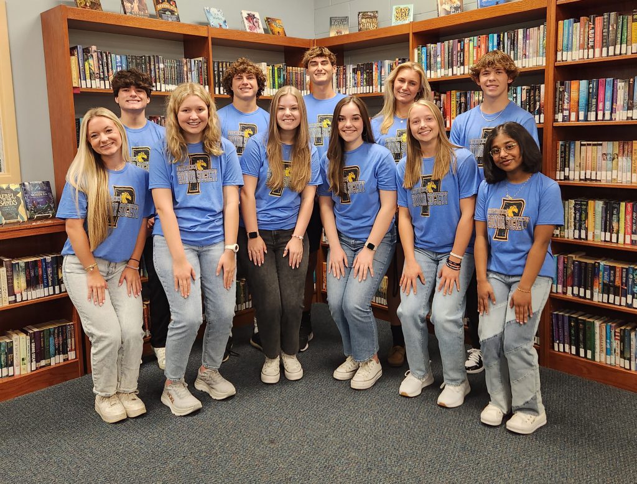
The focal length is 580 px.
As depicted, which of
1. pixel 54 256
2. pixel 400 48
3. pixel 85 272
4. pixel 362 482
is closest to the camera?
pixel 362 482

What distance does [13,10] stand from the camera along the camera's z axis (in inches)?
129

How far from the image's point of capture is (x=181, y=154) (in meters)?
2.69

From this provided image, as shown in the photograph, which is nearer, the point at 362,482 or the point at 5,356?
the point at 362,482

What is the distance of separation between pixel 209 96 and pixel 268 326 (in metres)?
1.21

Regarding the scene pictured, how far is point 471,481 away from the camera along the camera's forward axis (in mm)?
2170

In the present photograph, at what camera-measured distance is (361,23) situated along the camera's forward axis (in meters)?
4.32

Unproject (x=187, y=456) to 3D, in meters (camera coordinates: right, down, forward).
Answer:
(-0.54, 0.88, 2.38)

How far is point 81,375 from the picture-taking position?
3.26m

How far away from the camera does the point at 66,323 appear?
321 centimetres

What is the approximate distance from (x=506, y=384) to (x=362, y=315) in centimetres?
76

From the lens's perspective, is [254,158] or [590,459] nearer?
[590,459]

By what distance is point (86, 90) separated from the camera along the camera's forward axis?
3344 millimetres

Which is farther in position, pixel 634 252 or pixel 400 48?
pixel 400 48

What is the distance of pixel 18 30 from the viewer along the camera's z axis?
3.29m

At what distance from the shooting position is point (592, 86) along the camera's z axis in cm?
306

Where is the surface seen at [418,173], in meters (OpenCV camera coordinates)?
(0.49, -0.33, 2.83)

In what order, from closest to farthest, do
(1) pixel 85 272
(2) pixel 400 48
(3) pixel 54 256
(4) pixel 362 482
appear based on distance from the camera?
(4) pixel 362 482, (1) pixel 85 272, (3) pixel 54 256, (2) pixel 400 48

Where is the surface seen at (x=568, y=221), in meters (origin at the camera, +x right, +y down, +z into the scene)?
(1.38, -0.12, 3.21)

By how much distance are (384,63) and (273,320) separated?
2.06m

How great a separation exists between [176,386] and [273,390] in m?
0.51

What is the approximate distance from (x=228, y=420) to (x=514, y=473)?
125cm

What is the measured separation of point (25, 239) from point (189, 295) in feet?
4.06
